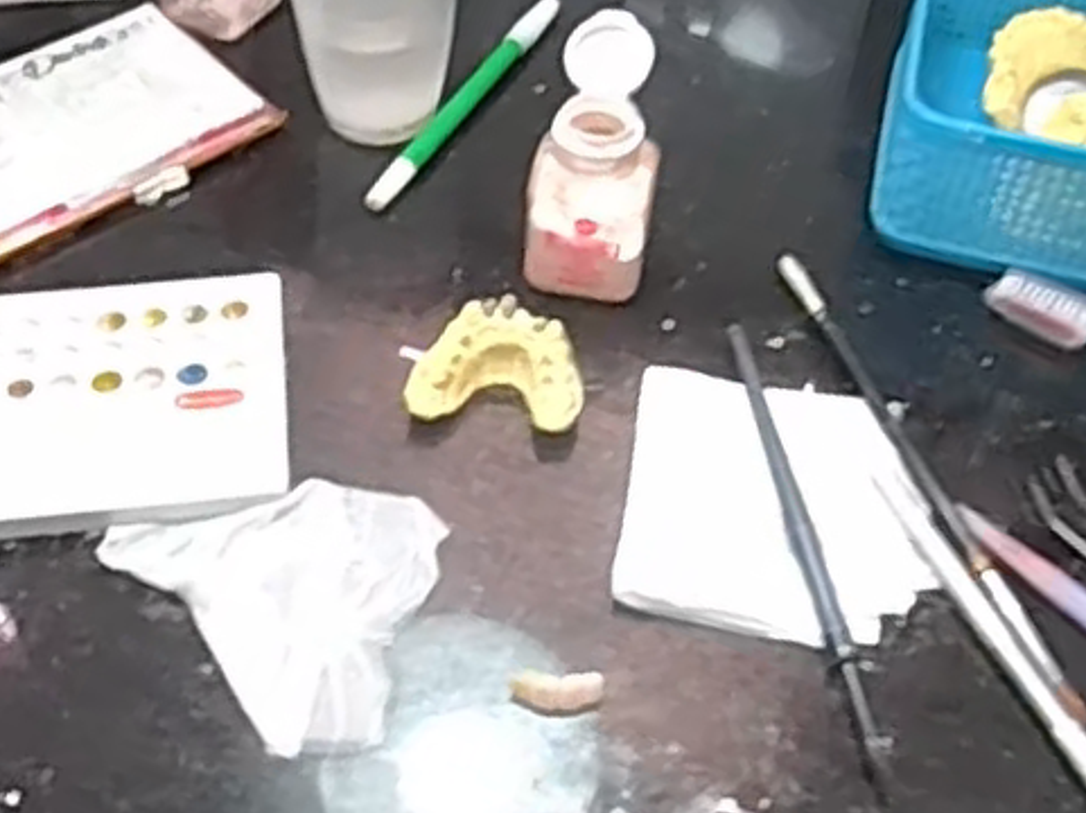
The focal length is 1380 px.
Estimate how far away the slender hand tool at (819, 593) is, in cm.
42.9
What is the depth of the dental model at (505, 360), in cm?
45.8
